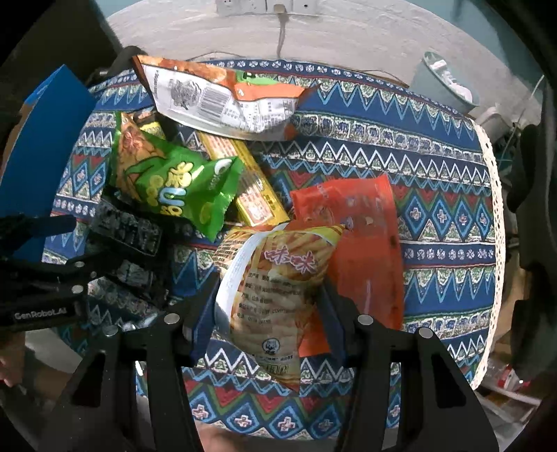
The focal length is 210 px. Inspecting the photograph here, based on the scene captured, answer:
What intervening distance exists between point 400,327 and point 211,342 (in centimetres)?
16.6

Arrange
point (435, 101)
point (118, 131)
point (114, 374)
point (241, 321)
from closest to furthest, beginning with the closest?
point (114, 374), point (241, 321), point (118, 131), point (435, 101)

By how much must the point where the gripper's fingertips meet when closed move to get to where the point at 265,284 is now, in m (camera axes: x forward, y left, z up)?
(-0.040, 0.003, 0.011)

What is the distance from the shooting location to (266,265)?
93 mm

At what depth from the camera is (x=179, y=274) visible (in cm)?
18.0

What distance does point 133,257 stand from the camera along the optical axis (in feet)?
0.533

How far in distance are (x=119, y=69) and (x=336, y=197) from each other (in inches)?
18.96

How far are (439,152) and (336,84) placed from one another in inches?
5.78

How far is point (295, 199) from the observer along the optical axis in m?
0.174

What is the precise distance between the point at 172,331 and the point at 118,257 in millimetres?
138

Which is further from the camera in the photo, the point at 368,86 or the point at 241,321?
the point at 368,86

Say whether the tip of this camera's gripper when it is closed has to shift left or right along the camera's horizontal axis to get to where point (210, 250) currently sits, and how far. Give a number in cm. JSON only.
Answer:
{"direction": "left", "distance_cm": 5.4}

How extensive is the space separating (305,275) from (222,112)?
12.7 centimetres

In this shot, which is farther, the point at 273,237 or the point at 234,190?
the point at 234,190

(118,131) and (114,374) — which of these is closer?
(114,374)

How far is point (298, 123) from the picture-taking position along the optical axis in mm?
208

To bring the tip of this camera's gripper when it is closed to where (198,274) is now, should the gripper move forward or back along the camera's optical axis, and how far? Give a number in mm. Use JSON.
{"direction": "forward", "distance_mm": 51}

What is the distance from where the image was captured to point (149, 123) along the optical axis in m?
0.178

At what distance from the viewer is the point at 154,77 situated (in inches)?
4.76

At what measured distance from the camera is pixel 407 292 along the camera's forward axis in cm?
16.8

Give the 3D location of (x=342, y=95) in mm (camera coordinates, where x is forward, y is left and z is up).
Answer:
(200, -82, 146)

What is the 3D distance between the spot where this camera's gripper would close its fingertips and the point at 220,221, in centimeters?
7.0

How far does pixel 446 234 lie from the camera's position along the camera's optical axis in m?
0.173

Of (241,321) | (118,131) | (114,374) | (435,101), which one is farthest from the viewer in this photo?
(435,101)

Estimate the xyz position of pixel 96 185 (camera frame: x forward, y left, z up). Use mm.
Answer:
(193, 208, 48)

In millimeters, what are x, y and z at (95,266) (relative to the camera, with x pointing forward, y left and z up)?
(108, 117, -28)

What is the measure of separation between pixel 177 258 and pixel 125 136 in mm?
118
